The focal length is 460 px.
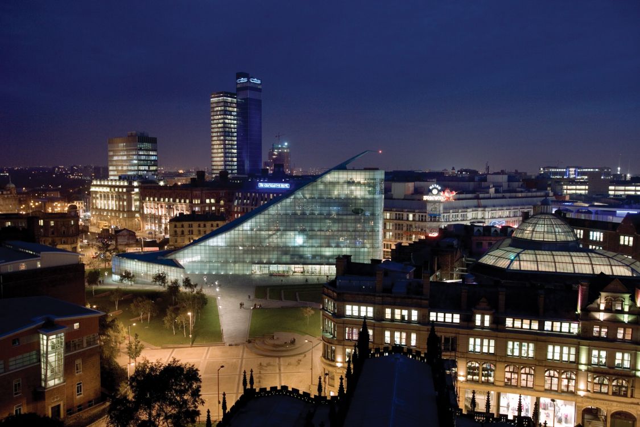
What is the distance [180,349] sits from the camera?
224ft

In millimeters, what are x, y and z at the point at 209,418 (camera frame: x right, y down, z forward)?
(-7600, 14123, 31641)

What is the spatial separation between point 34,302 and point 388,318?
42.9m

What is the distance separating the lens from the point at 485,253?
76.3m

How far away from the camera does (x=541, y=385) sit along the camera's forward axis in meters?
50.9

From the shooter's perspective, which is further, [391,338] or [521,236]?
[521,236]

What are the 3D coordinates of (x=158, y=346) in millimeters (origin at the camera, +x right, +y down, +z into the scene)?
(-24416, 20075, 69438)

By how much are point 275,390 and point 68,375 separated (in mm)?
27857

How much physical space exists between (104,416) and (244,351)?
20.0 m

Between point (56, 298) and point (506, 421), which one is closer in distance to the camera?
point (506, 421)

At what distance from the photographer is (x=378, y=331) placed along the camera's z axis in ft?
184

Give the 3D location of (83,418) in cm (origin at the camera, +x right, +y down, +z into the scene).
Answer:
(-2707, 2345, 5269)

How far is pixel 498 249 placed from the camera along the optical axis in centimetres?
7444

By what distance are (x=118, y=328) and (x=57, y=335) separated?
15638 mm

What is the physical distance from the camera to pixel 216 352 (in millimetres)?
67000

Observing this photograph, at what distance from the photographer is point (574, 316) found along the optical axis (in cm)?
5109

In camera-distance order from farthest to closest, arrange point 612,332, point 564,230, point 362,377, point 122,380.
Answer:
1. point 564,230
2. point 122,380
3. point 612,332
4. point 362,377

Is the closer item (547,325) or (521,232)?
(547,325)

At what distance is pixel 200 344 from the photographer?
6988cm

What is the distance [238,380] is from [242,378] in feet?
1.89

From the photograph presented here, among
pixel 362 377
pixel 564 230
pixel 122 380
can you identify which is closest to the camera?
pixel 362 377

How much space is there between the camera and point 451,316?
178 ft

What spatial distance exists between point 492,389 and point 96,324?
156ft
